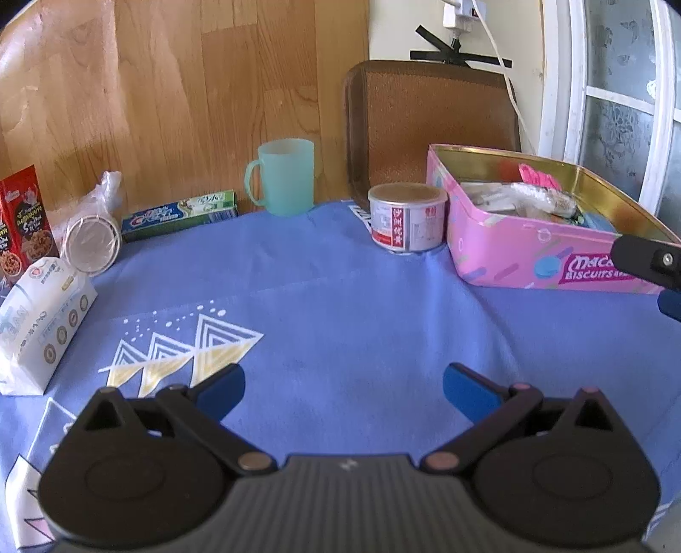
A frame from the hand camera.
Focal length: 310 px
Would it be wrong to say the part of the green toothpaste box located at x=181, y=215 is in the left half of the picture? No.
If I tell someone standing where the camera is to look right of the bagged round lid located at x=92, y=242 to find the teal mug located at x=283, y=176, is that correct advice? Yes.
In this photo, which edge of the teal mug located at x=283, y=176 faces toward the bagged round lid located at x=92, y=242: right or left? Left.
